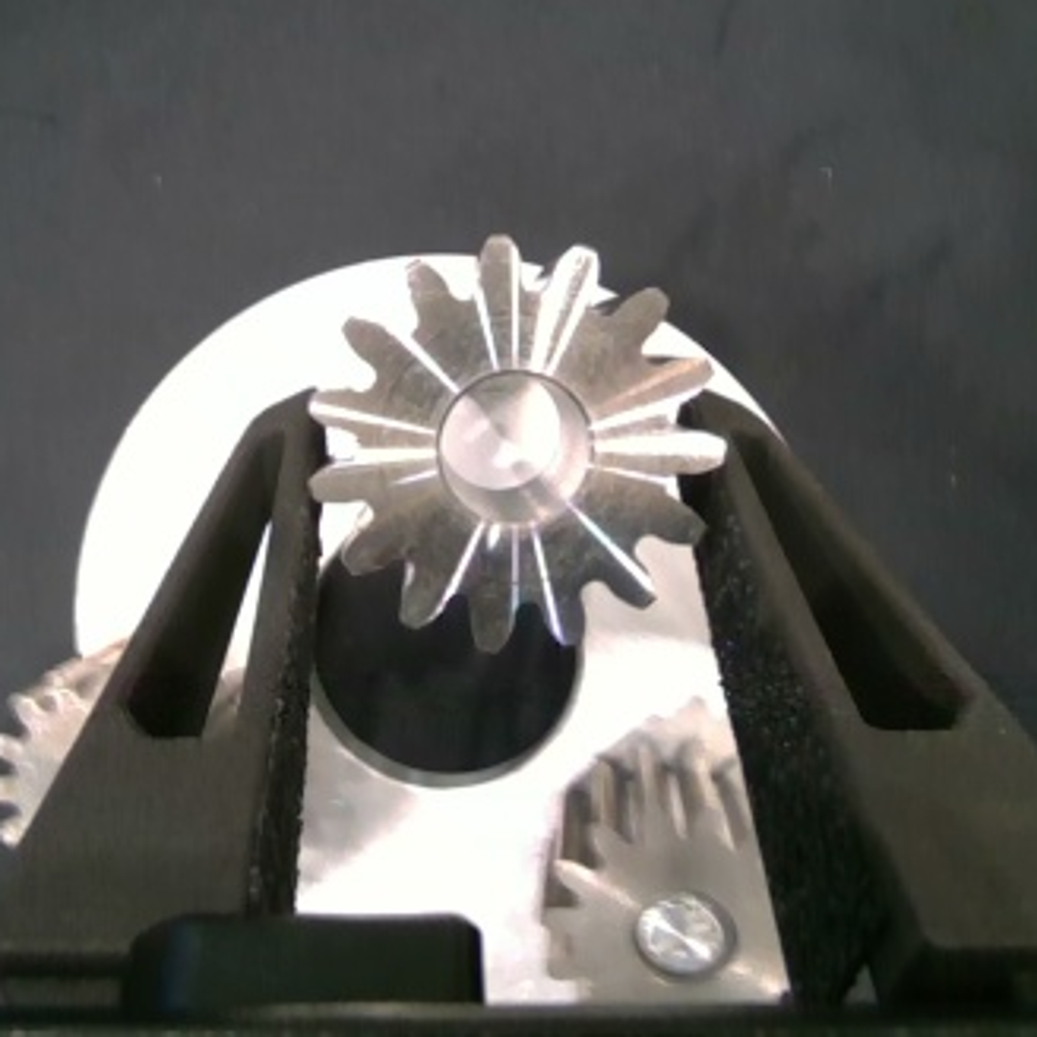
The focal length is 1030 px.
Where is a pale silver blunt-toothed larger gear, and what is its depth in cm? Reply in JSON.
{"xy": [526, 450], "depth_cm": 10.4}
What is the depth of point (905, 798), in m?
0.07
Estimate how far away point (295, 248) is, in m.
0.19
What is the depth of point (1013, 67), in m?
0.17
